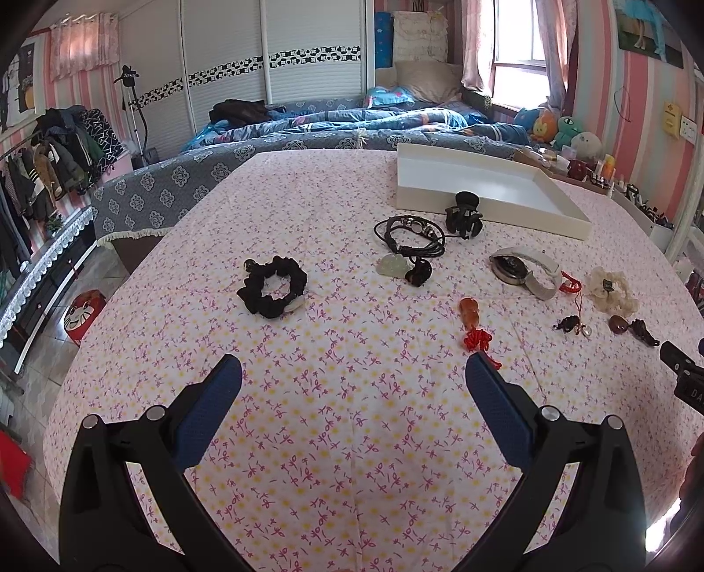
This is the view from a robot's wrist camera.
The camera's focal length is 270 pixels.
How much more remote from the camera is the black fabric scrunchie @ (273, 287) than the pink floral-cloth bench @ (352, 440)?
10 centimetres

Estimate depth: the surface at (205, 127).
186 centimetres

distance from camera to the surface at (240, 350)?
20 centimetres

